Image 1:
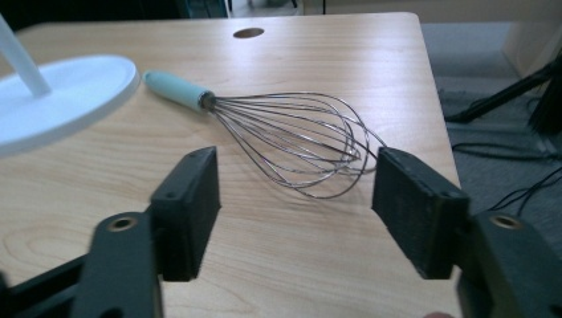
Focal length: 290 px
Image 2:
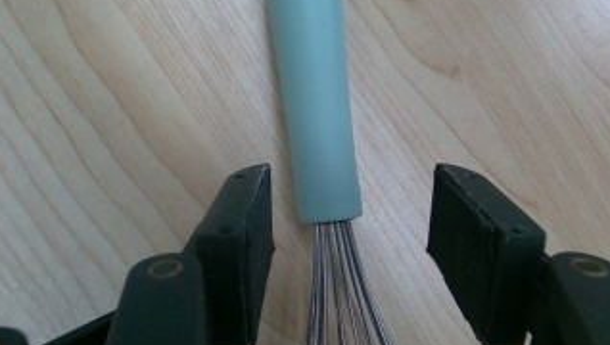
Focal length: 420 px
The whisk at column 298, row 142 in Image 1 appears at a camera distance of 9 inches.
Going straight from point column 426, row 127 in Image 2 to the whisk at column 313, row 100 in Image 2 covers 2 inches.
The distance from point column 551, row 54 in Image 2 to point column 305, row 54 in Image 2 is 4 inches.
